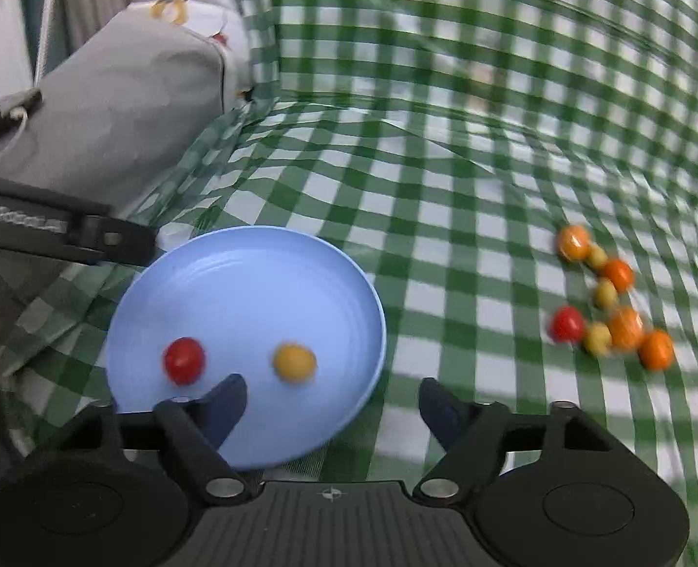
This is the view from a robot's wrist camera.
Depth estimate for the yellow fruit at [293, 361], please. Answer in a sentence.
The z-distance from the camera to the yellow fruit at [293, 361] is 223 millimetres.
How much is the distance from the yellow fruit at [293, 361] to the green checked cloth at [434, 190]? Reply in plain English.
Straight-line distance, the yellow fruit at [293, 361] to the green checked cloth at [434, 190]: 261 millimetres.
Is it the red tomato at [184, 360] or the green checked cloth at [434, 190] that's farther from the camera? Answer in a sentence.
Ranking the red tomato at [184, 360] and the green checked cloth at [434, 190] by depth, the farther comes out as the green checked cloth.
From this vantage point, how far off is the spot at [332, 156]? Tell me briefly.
The spot at [332, 156] is at a depth of 413 millimetres.
